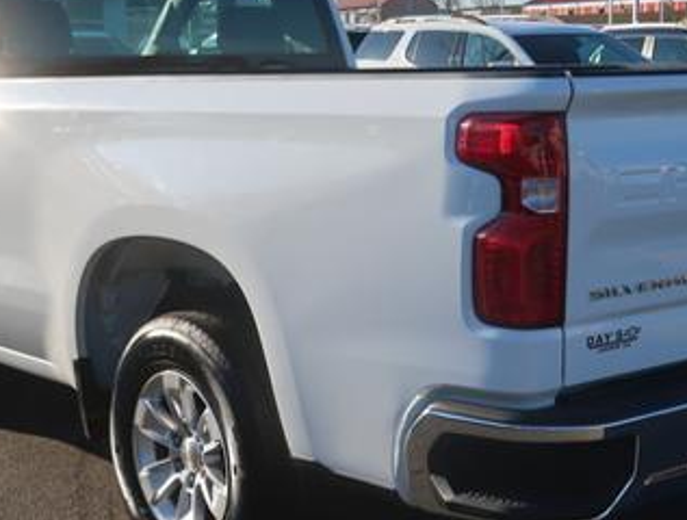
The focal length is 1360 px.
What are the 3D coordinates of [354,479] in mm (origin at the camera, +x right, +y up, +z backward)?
(28, -567, -3496)

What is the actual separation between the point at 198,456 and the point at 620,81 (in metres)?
1.72

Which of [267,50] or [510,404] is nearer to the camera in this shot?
[510,404]

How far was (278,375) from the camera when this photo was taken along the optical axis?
3634 millimetres

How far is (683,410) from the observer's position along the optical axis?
323 cm

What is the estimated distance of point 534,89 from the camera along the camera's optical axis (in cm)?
303

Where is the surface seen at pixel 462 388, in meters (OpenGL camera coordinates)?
(0.28, -0.30, -3.18)

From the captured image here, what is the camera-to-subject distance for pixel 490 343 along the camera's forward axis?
3.12 metres

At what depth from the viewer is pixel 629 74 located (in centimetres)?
322

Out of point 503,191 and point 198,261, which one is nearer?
point 503,191

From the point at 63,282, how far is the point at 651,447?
2.07 metres

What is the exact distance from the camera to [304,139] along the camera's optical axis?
347 cm

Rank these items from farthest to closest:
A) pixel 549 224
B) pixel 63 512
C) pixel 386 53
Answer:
pixel 386 53, pixel 63 512, pixel 549 224

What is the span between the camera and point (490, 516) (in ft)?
10.4

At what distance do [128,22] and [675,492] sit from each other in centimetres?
311

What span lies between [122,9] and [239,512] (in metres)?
2.43

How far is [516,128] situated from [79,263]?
5.87ft

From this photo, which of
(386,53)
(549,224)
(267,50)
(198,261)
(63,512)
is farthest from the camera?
(386,53)

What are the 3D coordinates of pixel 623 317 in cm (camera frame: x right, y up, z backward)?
(67, -14, -325)

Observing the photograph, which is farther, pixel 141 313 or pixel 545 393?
pixel 141 313

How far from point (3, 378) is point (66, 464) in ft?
4.99

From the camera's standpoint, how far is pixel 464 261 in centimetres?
312

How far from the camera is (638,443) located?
10.3 ft
